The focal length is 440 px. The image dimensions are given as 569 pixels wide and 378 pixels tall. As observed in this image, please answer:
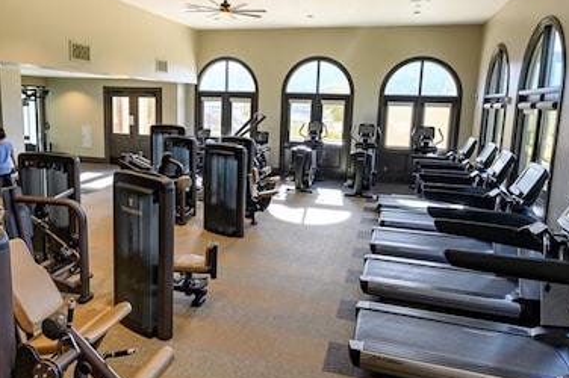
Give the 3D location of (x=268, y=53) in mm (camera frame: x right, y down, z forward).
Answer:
(-446, -3592, 11566)

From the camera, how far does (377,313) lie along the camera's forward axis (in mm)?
3804

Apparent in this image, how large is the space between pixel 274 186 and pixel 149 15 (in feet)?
16.8

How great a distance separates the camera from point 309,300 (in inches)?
176

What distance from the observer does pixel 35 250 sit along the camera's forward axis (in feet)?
15.7

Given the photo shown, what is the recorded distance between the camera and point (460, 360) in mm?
3169

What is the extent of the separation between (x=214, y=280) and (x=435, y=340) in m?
2.37

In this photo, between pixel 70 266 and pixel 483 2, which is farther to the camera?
pixel 483 2

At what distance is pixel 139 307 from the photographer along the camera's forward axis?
3.60 m

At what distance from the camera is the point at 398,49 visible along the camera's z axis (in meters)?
10.8

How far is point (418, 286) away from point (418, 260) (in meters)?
0.84

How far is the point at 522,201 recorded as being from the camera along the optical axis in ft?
15.0

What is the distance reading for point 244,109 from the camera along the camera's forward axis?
1205cm

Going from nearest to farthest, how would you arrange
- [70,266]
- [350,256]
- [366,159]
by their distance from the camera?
[70,266] < [350,256] < [366,159]

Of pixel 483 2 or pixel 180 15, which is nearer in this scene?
pixel 483 2

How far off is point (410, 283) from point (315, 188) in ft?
19.7

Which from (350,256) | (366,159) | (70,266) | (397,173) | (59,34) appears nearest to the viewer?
(70,266)

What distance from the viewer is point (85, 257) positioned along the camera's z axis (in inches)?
162

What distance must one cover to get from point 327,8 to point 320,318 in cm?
677

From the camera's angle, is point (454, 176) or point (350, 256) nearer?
point (350, 256)

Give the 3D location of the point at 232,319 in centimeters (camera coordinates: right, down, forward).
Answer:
(-48, 117, 397)

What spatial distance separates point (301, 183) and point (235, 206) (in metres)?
3.66

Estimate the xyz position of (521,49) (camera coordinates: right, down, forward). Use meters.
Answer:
(3.64, -2.17, 6.95)
